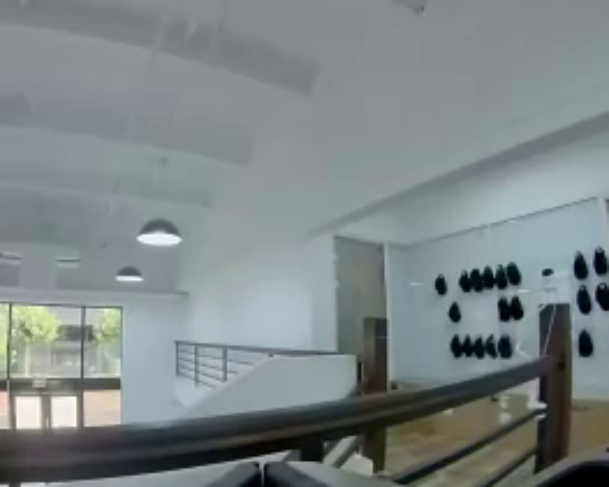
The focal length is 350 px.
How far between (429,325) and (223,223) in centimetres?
329.0

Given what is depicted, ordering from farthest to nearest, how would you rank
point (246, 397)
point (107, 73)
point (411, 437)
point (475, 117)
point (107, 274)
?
point (107, 274), point (411, 437), point (107, 73), point (475, 117), point (246, 397)

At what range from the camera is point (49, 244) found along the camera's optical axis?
5.140 m

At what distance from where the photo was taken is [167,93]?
3534mm

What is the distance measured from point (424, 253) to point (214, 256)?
124.43 inches

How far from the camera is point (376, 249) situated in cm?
456.8

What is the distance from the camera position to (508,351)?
137.34 inches

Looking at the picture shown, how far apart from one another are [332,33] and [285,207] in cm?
183.0

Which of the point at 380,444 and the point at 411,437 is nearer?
the point at 380,444

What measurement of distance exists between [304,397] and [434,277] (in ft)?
9.140

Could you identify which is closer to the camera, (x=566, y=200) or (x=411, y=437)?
(x=566, y=200)

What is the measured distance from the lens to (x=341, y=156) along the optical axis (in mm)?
3288

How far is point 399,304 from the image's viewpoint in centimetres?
456.6

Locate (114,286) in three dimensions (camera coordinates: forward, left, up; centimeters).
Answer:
(566.8, 340.5, -71.3)

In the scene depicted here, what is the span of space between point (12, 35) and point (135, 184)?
2805 millimetres

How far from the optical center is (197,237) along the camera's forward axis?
605.3 cm

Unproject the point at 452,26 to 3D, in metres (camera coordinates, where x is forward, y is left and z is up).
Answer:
(2.339, -1.092, 1.581)

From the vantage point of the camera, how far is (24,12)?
2110mm

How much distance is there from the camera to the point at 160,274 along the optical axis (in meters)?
6.199

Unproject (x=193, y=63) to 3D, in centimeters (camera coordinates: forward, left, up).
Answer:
(317.8, 103.4, 178.6)

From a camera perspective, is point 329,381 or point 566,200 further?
point 566,200

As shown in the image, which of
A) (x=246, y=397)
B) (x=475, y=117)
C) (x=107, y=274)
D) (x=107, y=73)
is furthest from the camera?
(x=107, y=274)

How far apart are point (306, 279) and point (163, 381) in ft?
12.432
